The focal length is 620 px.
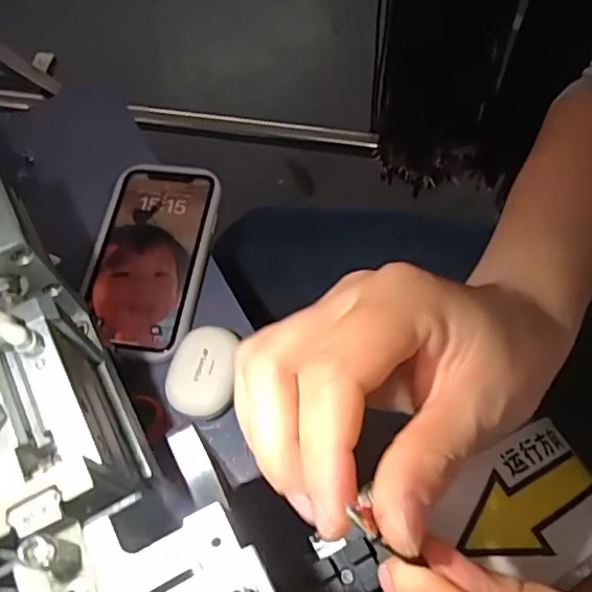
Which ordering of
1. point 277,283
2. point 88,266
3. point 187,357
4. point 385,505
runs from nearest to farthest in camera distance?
1. point 385,505
2. point 187,357
3. point 88,266
4. point 277,283

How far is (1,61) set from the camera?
0.970m

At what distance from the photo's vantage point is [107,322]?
0.421 metres

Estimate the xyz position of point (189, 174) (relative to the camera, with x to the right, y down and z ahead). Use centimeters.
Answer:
(-8.2, -9.4, 47.5)

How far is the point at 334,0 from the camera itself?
153.5cm

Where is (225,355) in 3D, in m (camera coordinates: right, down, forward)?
(-0.045, 0.038, 0.392)

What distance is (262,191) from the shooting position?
4.132 ft

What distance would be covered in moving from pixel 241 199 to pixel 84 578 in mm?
1100

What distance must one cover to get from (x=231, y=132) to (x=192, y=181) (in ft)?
1.768

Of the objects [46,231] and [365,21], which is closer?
[46,231]

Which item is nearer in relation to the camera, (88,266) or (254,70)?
(88,266)

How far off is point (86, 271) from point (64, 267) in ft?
0.055

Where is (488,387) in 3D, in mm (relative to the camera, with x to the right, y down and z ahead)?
(57, 27, 181)

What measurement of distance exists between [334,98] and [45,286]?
158.2 cm

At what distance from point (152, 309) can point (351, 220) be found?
0.216m

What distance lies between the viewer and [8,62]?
0.982 m

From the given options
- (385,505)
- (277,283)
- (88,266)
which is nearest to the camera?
(385,505)

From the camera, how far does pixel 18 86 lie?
1.012 meters

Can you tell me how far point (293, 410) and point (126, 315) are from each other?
0.906 feet

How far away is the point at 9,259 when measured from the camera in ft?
0.929

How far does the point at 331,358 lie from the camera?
6.39 inches

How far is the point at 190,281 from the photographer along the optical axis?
1.430 feet

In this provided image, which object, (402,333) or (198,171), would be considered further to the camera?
(198,171)
